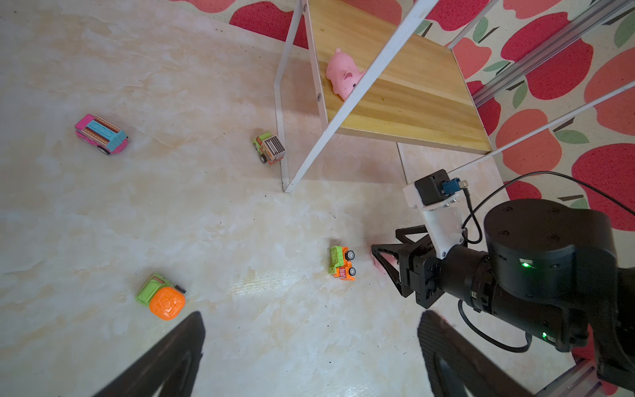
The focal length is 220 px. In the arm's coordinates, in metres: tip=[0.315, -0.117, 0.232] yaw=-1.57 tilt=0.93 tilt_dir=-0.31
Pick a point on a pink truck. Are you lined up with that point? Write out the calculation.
Pink truck: at (104, 135)
Spot straight below the gripper: (243, 304)
Error right in the image ≈ -0.178 m
Error up in the image ≈ 0.167 m
Image right, in the arm's axes = (cos(yaw), sin(yaw)) = (cos(-1.57), sin(-1.57)) = (0.001, -1.000)
Image up, in the arm's axes = (-sin(yaw), cos(yaw)) = (1.000, 0.001)
Move = error right · image right + error up · image up = -0.178 · (0.001, -1.000) + 0.167 · (1.000, 0.001) = (0.167, 0.178) m
Target = tip + move = (0.315, -0.117) + (0.167, 0.178) = (0.482, 0.061) m
Distance to move = √(0.167² + 0.178²) = 0.244 m
Lined up (within 0.02 m)? 0.244 ≥ 0.02, so no
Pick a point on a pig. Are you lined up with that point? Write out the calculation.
Pig: at (342, 72)
Spot straight below the gripper: (243, 304)
Error right in the image ≈ 0.050 m
Error up in the image ≈ 0.202 m
Image right, in the arm's axes = (cos(yaw), sin(yaw)) = (cos(-1.57), sin(-1.57)) = (0.001, -1.000)
Image up, in the arm's axes = (-sin(yaw), cos(yaw)) = (1.000, 0.001)
Move = error right · image right + error up · image up = 0.050 · (0.001, -1.000) + 0.202 · (1.000, 0.001) = (0.202, -0.050) m
Target = tip + move = (0.315, -0.117) + (0.202, -0.050) = (0.517, -0.167) m
Distance to move = √(0.202² + (-0.050)²) = 0.208 m
Lined up (within 0.02 m)? 0.208 ≥ 0.02, so no
